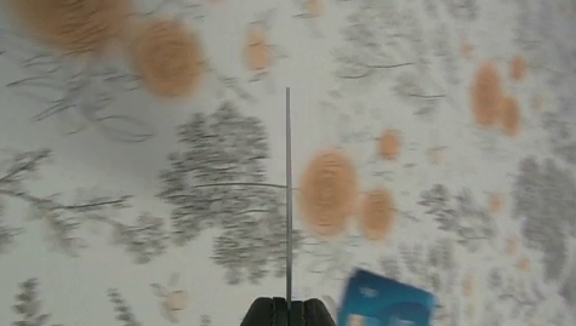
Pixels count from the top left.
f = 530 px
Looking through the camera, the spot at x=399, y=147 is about 12 in away.
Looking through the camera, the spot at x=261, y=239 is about 9 in away.
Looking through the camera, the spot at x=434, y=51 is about 12 in away.
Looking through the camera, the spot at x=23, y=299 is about 6 in away.
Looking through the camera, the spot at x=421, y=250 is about 13 in away.
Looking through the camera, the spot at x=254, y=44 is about 9 in away.
